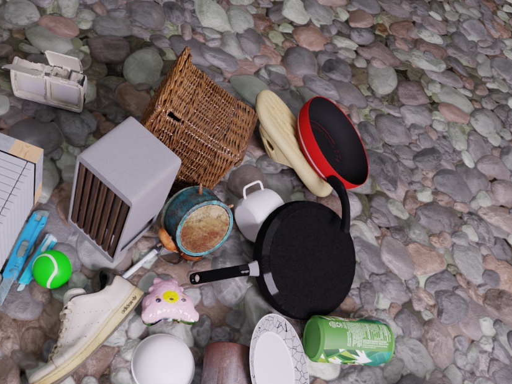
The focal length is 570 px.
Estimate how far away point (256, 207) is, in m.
1.064
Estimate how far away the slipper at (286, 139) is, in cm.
120.3
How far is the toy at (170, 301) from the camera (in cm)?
99.7
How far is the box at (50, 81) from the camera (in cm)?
107.3
